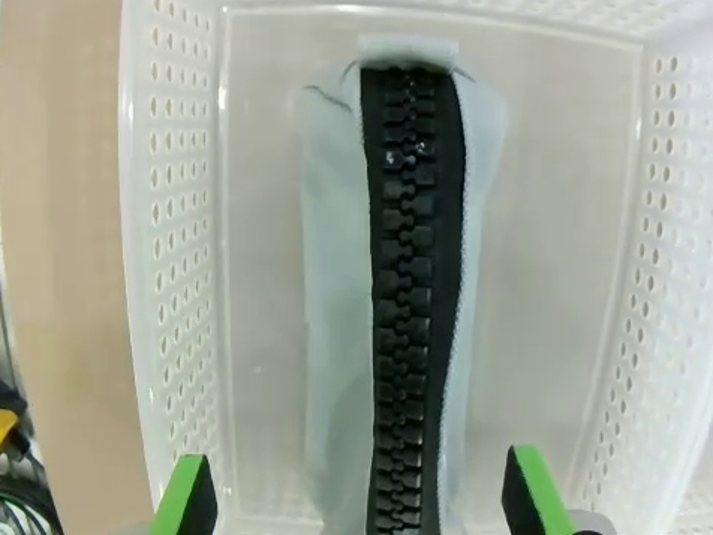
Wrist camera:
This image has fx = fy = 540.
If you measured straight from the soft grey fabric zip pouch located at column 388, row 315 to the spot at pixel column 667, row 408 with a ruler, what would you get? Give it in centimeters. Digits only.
13.9
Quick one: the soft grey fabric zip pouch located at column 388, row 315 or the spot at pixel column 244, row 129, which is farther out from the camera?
spot at pixel column 244, row 129
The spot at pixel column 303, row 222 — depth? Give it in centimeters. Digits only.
23.0
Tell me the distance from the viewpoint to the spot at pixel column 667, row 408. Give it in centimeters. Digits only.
19.7
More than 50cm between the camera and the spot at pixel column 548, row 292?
no
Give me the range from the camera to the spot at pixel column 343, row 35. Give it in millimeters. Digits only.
216
